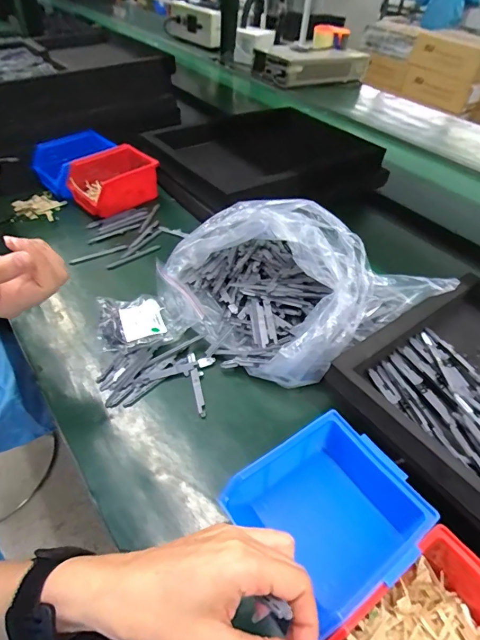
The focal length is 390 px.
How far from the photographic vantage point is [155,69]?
31.51 inches

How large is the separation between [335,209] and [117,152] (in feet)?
1.444

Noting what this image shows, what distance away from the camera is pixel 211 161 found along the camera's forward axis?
0.889 meters

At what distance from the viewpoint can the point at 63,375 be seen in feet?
1.510

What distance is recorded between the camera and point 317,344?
429 millimetres

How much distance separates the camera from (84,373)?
463 millimetres

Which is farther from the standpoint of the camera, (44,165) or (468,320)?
(44,165)

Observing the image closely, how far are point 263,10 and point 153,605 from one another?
201.7cm

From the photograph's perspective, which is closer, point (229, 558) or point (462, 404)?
point (229, 558)

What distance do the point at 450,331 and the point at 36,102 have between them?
80.5cm

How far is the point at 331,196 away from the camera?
779mm

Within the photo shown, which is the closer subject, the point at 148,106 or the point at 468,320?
the point at 468,320

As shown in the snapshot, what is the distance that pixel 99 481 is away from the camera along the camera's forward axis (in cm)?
38.7

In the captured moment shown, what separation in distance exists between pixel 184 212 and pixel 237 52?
1.107 meters

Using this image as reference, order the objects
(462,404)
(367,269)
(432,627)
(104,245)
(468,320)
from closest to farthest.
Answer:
(432,627), (462,404), (367,269), (468,320), (104,245)

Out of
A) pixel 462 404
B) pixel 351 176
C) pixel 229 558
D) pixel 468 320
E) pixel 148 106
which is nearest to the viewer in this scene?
pixel 229 558

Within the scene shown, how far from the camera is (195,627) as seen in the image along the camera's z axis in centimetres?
20.1

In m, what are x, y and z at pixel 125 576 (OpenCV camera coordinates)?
(-0.064, 0.142, 0.215)

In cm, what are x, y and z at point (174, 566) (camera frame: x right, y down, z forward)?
(-3.6, 13.7, 21.5)

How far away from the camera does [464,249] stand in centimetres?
67.0

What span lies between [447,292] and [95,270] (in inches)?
19.75

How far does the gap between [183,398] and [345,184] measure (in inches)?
22.00

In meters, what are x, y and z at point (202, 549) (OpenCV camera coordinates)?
(-0.021, 0.131, 0.221)
